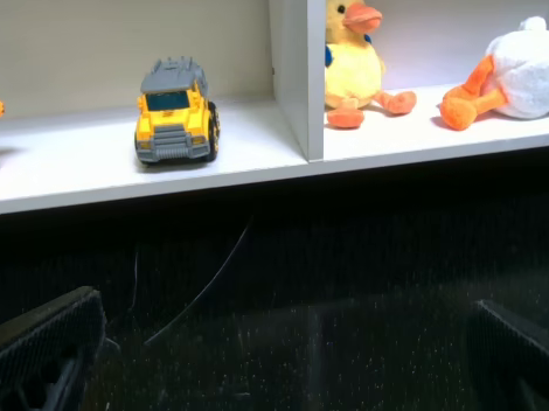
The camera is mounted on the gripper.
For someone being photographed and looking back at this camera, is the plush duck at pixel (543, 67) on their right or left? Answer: left
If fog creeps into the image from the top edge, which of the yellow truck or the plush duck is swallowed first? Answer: the plush duck
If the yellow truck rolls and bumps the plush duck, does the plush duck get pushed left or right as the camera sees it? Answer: right
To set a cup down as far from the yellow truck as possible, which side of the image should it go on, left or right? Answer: right
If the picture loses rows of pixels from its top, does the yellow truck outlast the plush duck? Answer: yes
